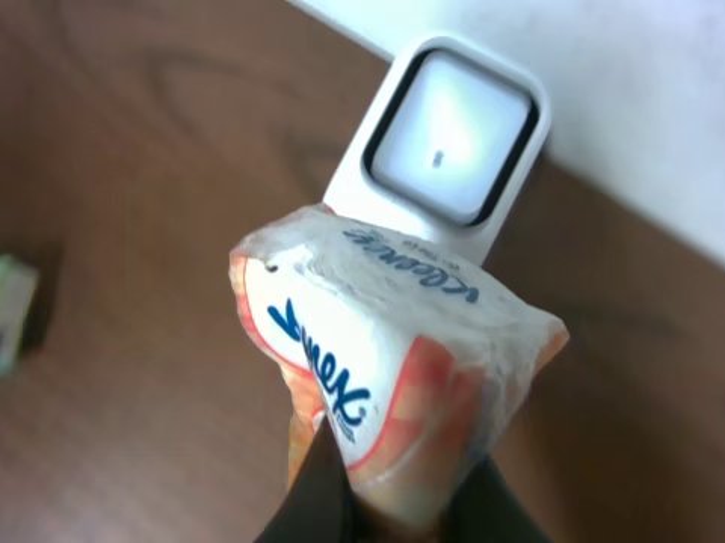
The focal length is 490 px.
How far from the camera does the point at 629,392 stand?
30.4cm

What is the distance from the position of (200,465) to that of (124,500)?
38 millimetres

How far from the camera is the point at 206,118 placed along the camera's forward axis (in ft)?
1.048

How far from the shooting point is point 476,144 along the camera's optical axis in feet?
0.826

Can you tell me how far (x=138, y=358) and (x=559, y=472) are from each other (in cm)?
24.7

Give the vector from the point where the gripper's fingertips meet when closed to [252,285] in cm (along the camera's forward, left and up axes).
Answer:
(0.1, 2.5, 3.2)

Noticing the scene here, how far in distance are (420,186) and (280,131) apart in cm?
12.2

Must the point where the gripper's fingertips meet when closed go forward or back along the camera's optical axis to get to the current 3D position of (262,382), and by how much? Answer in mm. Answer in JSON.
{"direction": "forward", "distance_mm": 179}

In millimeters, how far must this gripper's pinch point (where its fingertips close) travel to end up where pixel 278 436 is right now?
186

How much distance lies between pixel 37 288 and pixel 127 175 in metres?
0.081

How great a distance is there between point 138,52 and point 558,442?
0.365m

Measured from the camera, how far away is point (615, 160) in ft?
1.077

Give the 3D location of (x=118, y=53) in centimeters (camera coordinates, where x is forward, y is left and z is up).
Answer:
(32.5, 16.0, 14.3)

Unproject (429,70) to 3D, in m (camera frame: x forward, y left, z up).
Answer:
(0.251, -0.035, 0.104)

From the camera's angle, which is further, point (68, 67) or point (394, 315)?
point (68, 67)

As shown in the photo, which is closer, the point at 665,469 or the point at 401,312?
the point at 401,312

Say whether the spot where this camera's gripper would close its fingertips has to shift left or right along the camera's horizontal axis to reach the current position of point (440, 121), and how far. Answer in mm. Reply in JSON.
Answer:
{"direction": "right", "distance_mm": 37}

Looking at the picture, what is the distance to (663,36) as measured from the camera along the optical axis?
0.246 m

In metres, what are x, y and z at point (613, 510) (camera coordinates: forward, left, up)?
(0.280, -0.147, -0.140)

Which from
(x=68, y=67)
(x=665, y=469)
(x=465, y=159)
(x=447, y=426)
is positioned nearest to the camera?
(x=447, y=426)

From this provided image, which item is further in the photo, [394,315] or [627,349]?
[627,349]

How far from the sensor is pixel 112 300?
275mm

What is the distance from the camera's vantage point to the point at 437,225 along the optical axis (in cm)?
24.6

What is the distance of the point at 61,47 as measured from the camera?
12.57 inches

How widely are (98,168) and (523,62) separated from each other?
26.8 centimetres

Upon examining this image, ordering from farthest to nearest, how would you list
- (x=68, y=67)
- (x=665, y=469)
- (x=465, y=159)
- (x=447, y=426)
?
(x=68, y=67) → (x=665, y=469) → (x=465, y=159) → (x=447, y=426)

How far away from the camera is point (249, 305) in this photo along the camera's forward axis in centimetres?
9.9
